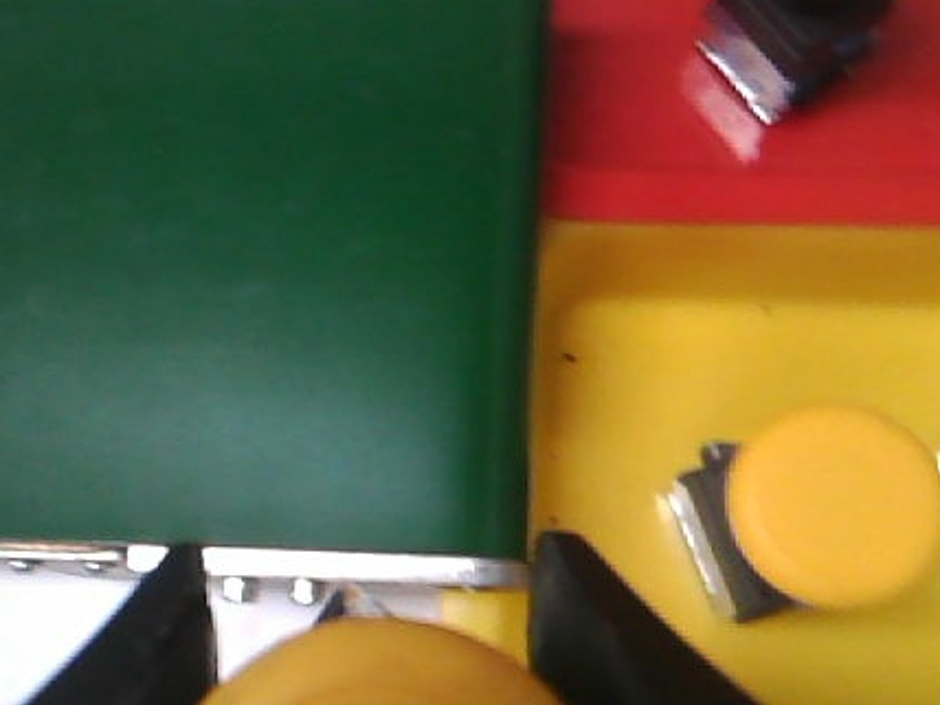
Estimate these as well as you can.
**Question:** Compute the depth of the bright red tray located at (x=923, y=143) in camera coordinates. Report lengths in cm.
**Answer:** 28.7 cm

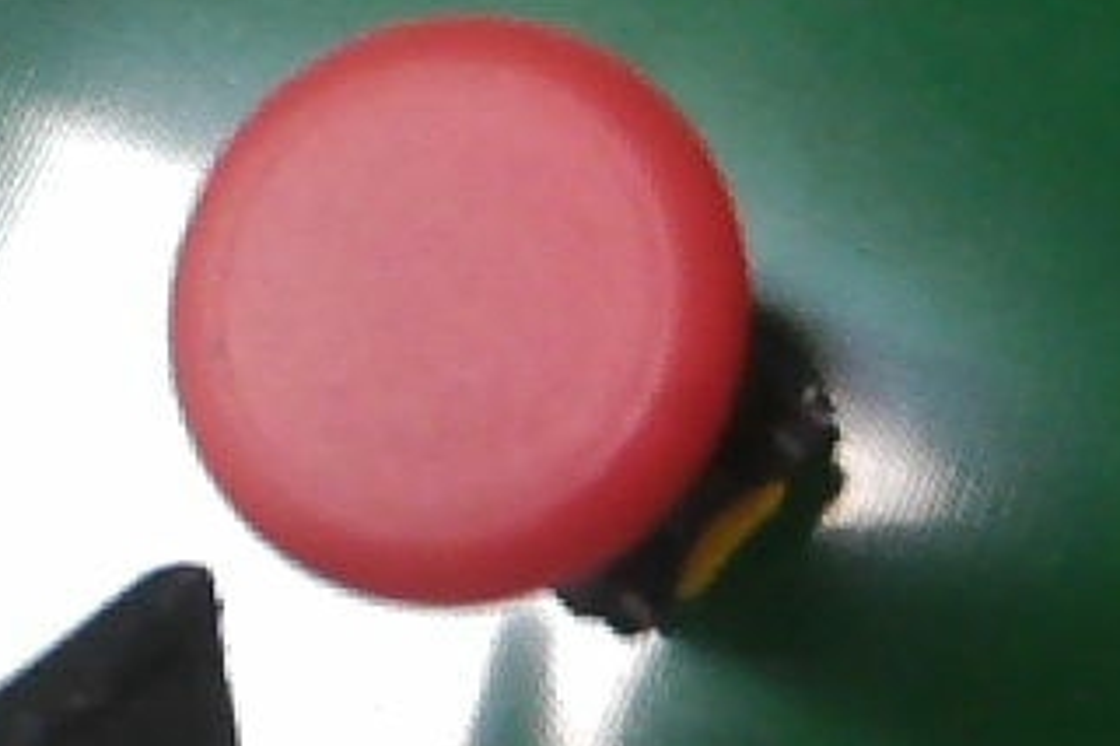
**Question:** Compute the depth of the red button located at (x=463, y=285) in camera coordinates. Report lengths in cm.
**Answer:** 10.6 cm

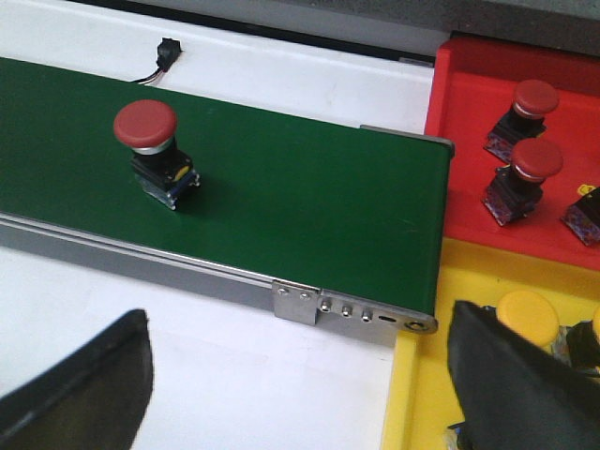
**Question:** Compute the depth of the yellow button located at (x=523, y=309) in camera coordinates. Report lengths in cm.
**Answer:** 29.3 cm

